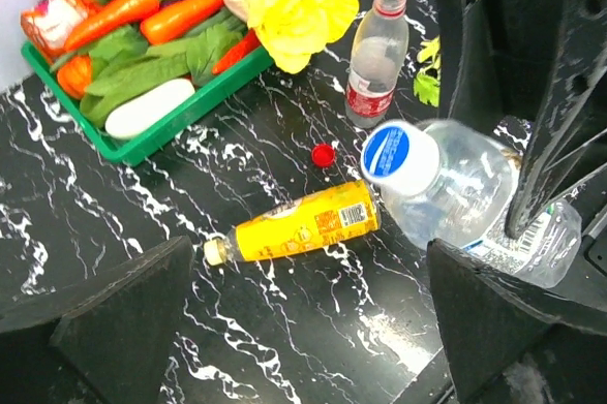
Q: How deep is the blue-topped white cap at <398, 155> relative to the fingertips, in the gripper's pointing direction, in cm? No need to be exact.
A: Projected onto the approach axis, the distance from the fingertips to the blue-topped white cap at <398, 155> comes to 4 cm.
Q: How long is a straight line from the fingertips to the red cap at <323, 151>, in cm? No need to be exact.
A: From the fingertips, the distance to the red cap at <323, 151> comes to 43 cm.
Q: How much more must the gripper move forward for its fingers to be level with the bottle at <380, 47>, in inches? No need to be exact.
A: Moving straight along its axis, the tool tip reaches the level of the bottle at <380, 47> after 13 in.
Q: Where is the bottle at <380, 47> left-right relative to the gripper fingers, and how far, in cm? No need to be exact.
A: Measured left/right from the fingertips, the bottle at <380, 47> sits 7 cm to the right.
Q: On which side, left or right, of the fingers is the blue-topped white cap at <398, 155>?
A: To center on the blue-topped white cap at <398, 155>, the arm must translate right.
